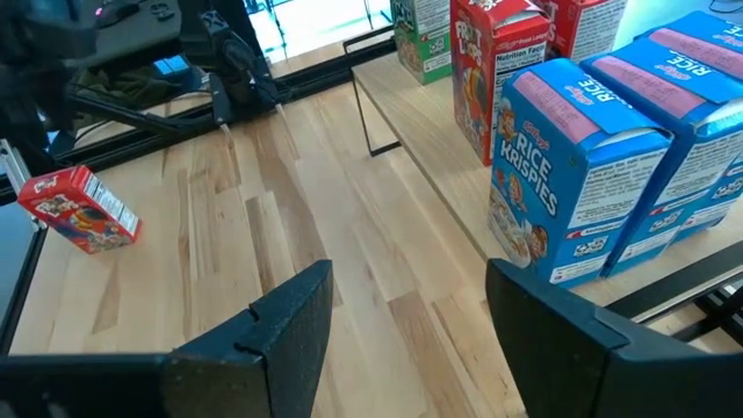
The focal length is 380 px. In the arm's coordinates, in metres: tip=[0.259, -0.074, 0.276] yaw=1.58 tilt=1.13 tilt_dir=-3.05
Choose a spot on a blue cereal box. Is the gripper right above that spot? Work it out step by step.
Blue cereal box: at (582, 146)
Spot straight below the gripper: below the image
Offset right in the image ≈ 0.072 m
Offset up in the image ≈ 0.063 m
Image right, in the arm's axes = (cos(yaw), sin(yaw)) = (cos(1.58), sin(1.58)) = (-0.009, 1.000)
Image up, in the arm's axes = (-sin(yaw), cos(yaw)) = (-1.000, -0.009)
Move = offset right × image right + offset up × image up = 0.072 × (-0.009, 1.000) + 0.063 × (-1.000, -0.009) = (-0.064, 0.071) m
New position = tip + move = (0.259, -0.074) + (-0.064, 0.071) = (0.195, -0.003) m
Distance to move = √((-0.064)² + 0.071²) = 0.096 m
Lined up (within 0.02 m)? 0.096 ≥ 0.02, so no
